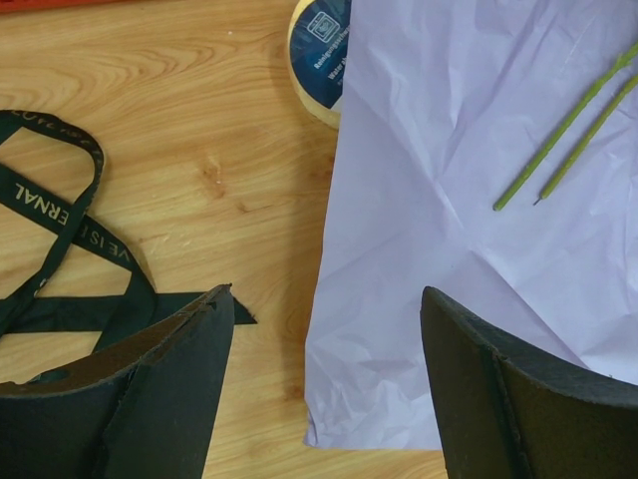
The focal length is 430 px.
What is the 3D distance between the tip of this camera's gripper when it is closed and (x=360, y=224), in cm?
14.0

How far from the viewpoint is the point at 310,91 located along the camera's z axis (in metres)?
0.299

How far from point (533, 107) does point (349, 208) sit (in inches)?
7.69

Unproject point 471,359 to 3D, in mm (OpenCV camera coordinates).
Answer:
(34, 27, 95)

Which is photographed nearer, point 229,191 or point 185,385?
point 185,385

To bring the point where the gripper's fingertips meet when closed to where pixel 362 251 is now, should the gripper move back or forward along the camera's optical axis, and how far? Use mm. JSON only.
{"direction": "forward", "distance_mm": 138}

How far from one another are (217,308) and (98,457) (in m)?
0.064

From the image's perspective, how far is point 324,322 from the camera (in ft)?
0.913

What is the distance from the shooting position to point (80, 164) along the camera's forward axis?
31.7cm

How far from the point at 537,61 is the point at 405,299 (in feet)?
0.760

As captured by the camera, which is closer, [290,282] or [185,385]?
[185,385]

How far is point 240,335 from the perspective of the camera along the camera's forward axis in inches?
12.34

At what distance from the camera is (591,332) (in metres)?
0.333

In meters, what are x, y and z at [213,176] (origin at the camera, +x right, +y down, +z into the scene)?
(-0.079, -0.047, 0.325)

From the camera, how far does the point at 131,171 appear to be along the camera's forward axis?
1.050 feet

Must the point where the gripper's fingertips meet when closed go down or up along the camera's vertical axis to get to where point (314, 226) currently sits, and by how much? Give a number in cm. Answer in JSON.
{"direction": "up", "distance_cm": 2.9}

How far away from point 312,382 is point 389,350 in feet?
0.188

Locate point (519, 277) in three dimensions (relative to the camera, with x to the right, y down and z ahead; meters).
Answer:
(0.160, 0.031, 0.337)

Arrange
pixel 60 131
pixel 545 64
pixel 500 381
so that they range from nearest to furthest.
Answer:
pixel 500 381 → pixel 60 131 → pixel 545 64

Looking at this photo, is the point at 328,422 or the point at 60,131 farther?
the point at 60,131

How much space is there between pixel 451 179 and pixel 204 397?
27.0cm

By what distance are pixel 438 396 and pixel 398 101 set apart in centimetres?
22.9

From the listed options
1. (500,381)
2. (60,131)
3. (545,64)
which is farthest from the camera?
(545,64)

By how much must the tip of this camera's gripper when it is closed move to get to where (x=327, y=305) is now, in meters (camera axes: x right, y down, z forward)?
(0.003, 0.024, 0.130)

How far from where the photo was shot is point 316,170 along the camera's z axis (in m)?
0.333

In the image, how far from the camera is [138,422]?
75mm

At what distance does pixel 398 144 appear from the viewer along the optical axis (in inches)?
11.97
